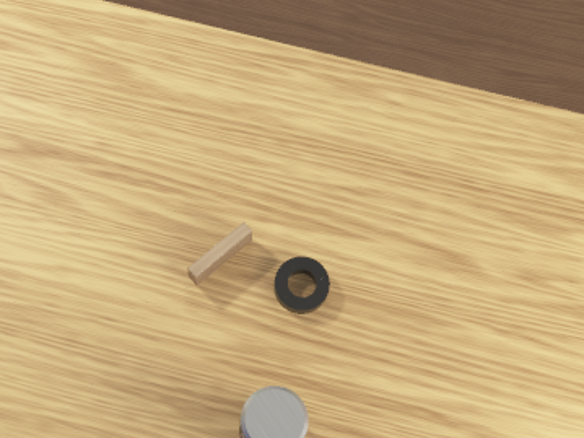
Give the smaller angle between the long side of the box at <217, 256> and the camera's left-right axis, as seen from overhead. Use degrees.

42

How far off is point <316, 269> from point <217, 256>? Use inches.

4

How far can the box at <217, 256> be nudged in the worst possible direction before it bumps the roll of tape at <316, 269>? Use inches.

2

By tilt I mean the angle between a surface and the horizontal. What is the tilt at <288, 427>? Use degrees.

0

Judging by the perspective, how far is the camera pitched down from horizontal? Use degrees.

72

